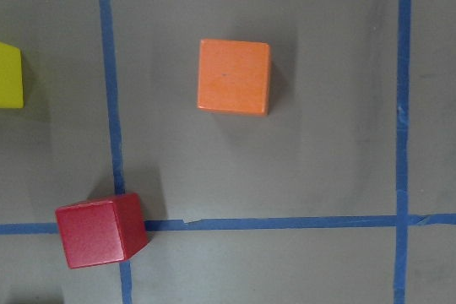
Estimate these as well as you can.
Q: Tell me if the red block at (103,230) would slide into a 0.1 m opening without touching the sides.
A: Yes.
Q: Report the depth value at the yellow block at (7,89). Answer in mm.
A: Its depth is about 313 mm.
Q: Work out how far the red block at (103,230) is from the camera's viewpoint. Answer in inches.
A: About 11.9 in from the camera.
